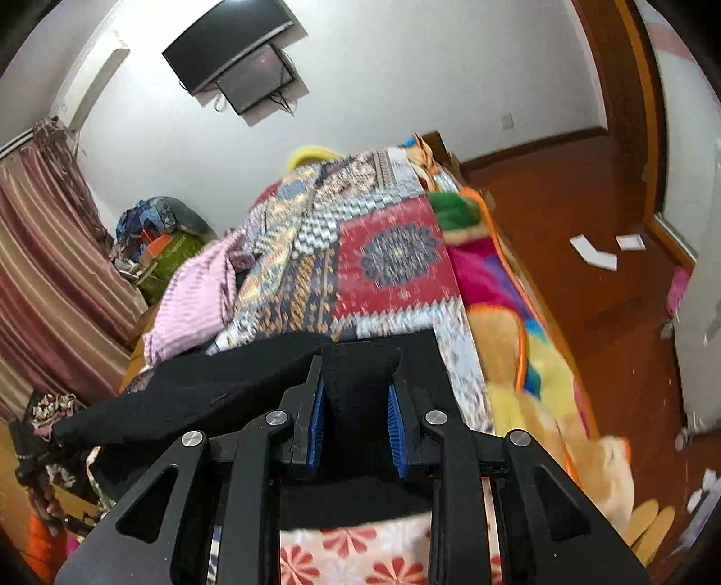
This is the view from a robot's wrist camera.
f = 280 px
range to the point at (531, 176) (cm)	121
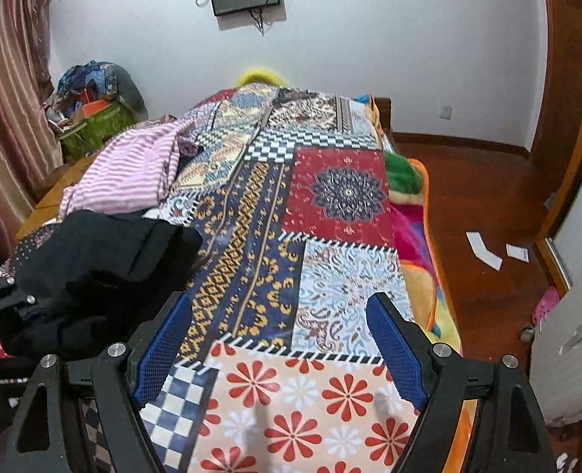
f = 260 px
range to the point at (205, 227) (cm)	36
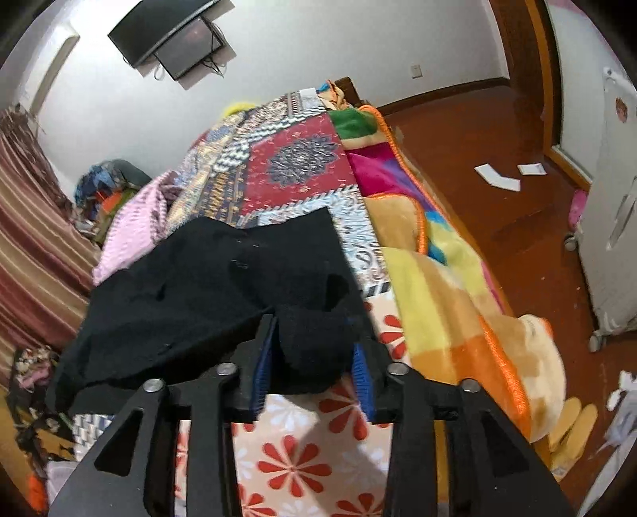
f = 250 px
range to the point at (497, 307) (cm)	21
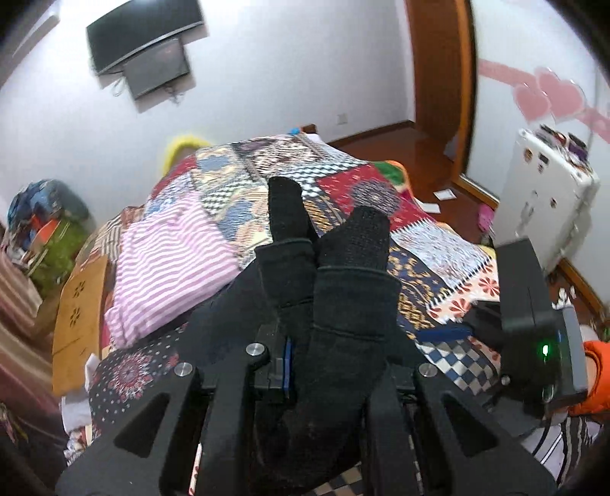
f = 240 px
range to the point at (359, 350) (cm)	7
